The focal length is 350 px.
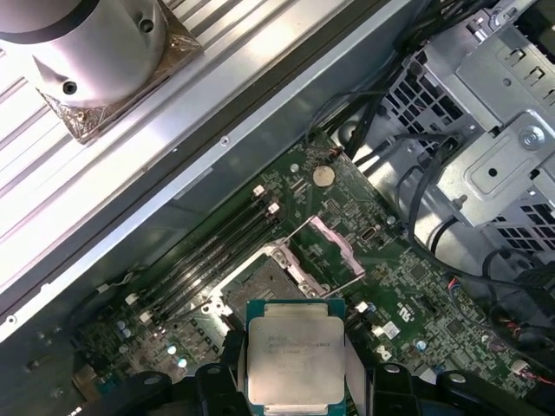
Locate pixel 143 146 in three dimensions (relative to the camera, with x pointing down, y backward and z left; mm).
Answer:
(-67, -350, 134)

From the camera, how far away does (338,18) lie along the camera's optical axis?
0.575 ft

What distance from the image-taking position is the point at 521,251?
0.979ft

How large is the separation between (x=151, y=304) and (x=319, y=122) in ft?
0.744

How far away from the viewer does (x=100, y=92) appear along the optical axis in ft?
1.066

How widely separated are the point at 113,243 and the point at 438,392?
152 millimetres

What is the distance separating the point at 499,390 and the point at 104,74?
13.82 inches

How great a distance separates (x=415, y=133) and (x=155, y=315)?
29.0 centimetres

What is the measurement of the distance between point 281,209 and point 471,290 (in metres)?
0.194

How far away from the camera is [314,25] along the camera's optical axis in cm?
35.3

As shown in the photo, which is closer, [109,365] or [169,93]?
[109,365]

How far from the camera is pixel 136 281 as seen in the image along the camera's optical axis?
1.027ft

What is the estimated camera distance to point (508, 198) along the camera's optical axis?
23.4 cm

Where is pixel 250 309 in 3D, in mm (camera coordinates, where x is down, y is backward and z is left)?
(44, -154, 11)

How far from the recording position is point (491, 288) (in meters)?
0.303

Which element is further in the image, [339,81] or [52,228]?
[52,228]

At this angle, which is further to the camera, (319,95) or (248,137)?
(319,95)

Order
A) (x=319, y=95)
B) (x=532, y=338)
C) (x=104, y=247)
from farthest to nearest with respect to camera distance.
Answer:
(x=532, y=338), (x=319, y=95), (x=104, y=247)

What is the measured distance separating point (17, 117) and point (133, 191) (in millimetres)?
288

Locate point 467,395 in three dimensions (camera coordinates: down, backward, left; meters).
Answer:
(0.053, -0.098, -0.055)

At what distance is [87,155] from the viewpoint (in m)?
0.352

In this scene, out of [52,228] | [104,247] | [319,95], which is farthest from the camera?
[52,228]

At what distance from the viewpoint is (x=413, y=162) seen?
33.3 cm
